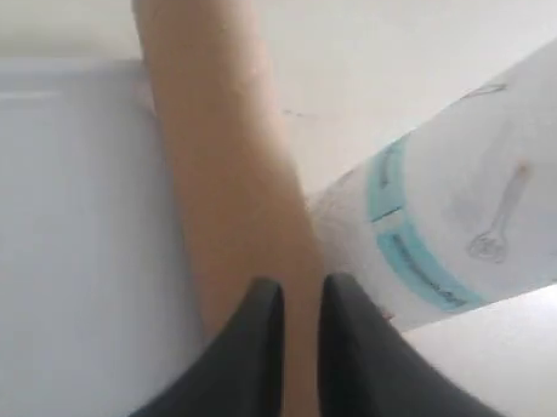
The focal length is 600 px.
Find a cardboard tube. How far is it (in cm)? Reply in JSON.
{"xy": [246, 221], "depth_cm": 21.9}
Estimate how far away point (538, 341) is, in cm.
36.6
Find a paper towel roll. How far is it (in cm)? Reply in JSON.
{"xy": [549, 178], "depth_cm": 18.0}
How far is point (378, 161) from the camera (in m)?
0.243
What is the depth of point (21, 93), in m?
0.234
